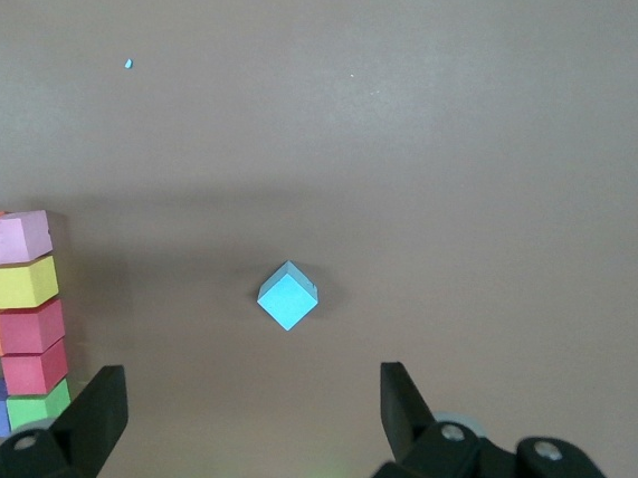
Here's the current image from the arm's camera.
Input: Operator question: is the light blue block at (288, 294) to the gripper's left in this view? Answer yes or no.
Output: no
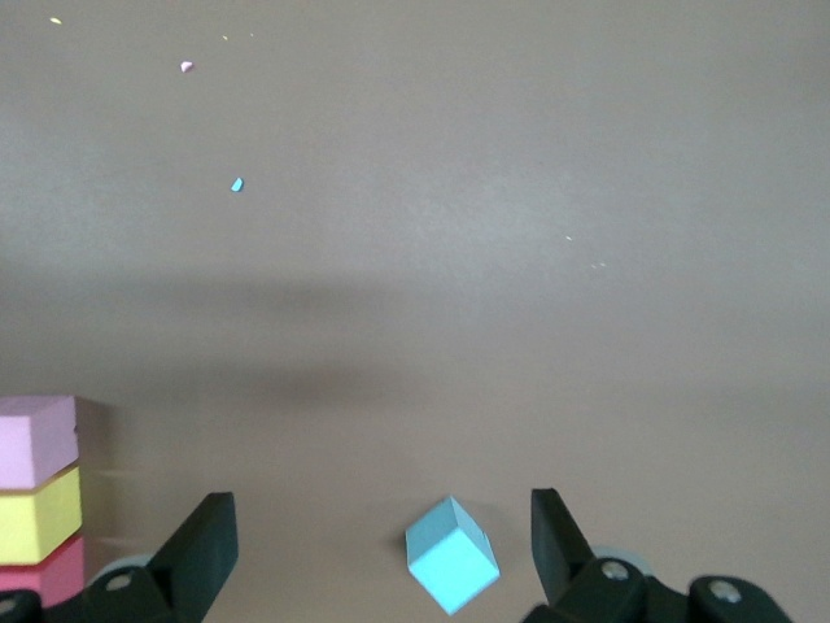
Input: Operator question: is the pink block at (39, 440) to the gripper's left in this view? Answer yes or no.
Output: yes
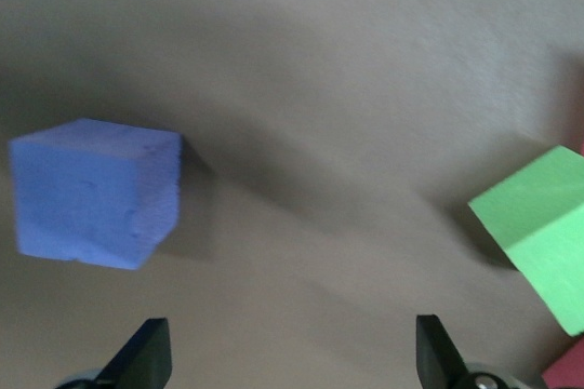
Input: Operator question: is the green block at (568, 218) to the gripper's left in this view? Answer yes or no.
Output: no
